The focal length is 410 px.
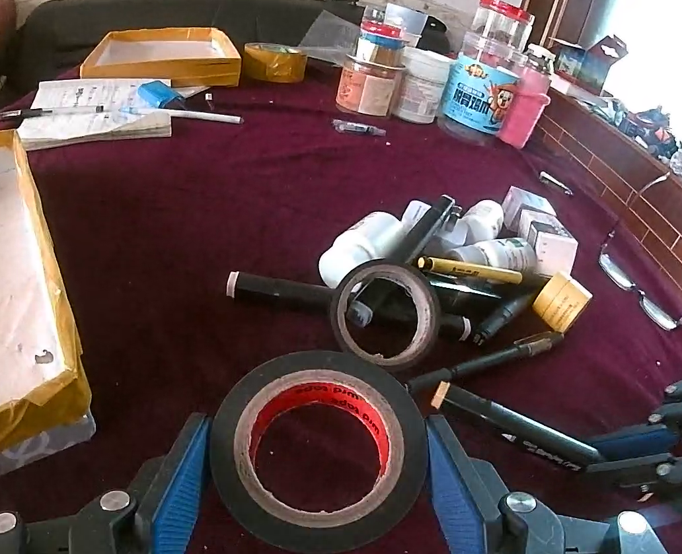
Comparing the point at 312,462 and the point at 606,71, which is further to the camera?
the point at 606,71

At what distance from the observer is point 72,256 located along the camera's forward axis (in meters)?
0.219

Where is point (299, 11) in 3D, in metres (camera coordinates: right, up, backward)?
(-0.144, 1.048, -1.336)

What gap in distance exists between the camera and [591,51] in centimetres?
103.0

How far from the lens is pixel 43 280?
19.0 cm

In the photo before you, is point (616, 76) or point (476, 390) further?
point (616, 76)

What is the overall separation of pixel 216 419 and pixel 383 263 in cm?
12.7

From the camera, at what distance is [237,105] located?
46.5 centimetres

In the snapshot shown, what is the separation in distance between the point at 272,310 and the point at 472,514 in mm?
172

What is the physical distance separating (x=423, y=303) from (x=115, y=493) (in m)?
0.171

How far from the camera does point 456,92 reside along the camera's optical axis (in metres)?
0.536

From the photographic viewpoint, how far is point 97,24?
3.689 ft

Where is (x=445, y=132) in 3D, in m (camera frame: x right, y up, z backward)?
(0.157, 0.219, -0.568)

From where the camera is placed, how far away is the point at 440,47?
1.530 meters

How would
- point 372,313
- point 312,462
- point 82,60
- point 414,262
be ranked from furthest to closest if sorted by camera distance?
point 82,60 > point 414,262 > point 372,313 > point 312,462

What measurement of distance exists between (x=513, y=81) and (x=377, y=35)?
20.8 cm

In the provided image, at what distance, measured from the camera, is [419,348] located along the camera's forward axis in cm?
20.1

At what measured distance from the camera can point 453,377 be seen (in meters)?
0.215

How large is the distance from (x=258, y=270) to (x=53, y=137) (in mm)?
291

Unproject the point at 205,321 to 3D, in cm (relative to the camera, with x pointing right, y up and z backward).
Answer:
(-7.2, -2.3, -20.7)

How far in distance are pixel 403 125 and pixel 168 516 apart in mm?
561

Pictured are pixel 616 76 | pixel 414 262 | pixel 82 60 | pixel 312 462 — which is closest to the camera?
pixel 312 462

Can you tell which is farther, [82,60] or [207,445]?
[82,60]
